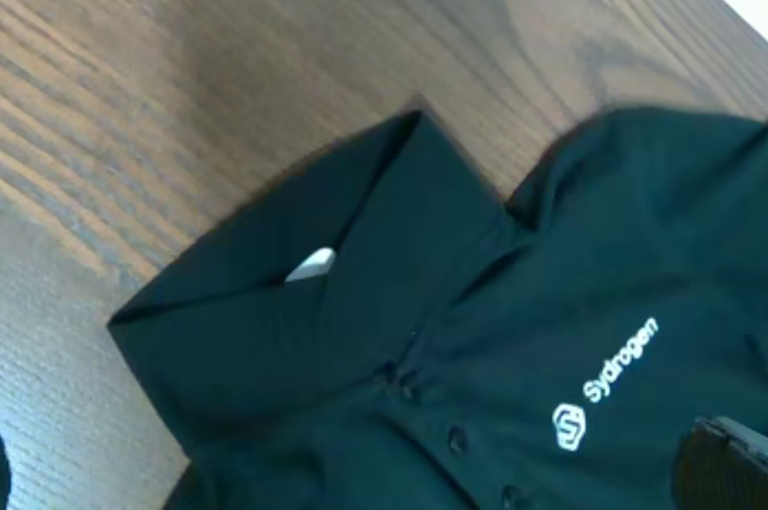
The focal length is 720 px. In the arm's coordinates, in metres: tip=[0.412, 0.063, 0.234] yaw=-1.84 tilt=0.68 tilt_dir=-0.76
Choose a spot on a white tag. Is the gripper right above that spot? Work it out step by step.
White tag: at (317, 264)
Going straight down, the gripper lands at: (147, 342)
Offset right in the image ≈ 0.080 m
Offset up in the image ≈ 0.037 m
Image right, in the arm's axes = (cos(yaw), sin(yaw)) = (cos(-1.84), sin(-1.84)) = (-0.266, -0.964)
Image up, in the arm's axes = (-sin(yaw), cos(yaw)) = (0.964, -0.266)
Move = offset right × image right + offset up × image up = 0.080 × (-0.266, -0.964) + 0.037 × (0.964, -0.266) = (0.014, -0.087) m
New position = tip + move = (0.412, 0.063) + (0.014, -0.087) = (0.426, -0.024) m
Distance to move = √(0.014² + (-0.087)²) = 0.088 m
Lined up (within 0.02 m)? 0.088 ≥ 0.02, so no
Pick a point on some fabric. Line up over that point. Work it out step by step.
Fabric: at (430, 403)
Going straight down, the gripper lands at: (147, 342)
Offset right in the image ≈ 0.138 m
Offset up in the image ≈ -0.031 m
Image right, in the arm's axes = (cos(yaw), sin(yaw)) = (cos(-1.84), sin(-1.84)) = (-0.266, -0.964)
Image up, in the arm's axes = (-sin(yaw), cos(yaw)) = (0.964, -0.266)
Move = offset right × image right + offset up × image up = 0.138 × (-0.266, -0.964) + (-0.031) × (0.964, -0.266) = (-0.067, -0.125) m
New position = tip + move = (0.412, 0.063) + (-0.067, -0.125) = (0.345, -0.062) m
Distance to move = √((-0.067)² + (-0.125)²) = 0.142 m
Lined up before moving (within 0.02 m)? 0.142 ≥ 0.02, so no
